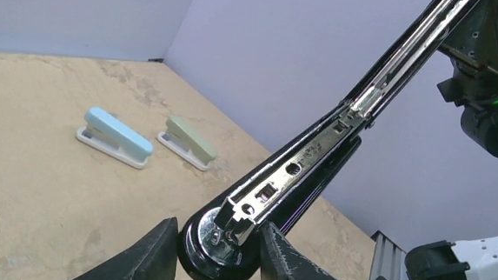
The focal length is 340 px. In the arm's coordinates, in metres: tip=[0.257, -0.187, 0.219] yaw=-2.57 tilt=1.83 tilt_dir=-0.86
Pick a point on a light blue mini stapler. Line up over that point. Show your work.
Light blue mini stapler: pixel (114, 137)
Spot straight below the gripper: (217, 231)
Error right in the picture ≈ -0.092 m
Error up in the picture ≈ 0.322 m
Picture right, in the arm's axes = (cos(yaw), sin(yaw)) = (cos(-2.57), sin(-2.57)) = (-0.841, -0.541)
Picture up, in the arm's axes = (-sin(yaw), cos(yaw)) = (0.541, -0.841)
Move = error right × picture right + error up × picture up = -0.092 × (-0.841, -0.541) + 0.322 × (0.541, -0.841) = (0.252, -0.221) m
New position = tip + move = (0.257, -0.187) + (0.252, -0.221) = (0.509, -0.408) m
Distance to move = √(0.252² + (-0.221)²) = 0.335 m
Lined up before moving (within 0.02 m)? 0.335 ≥ 0.02, so no
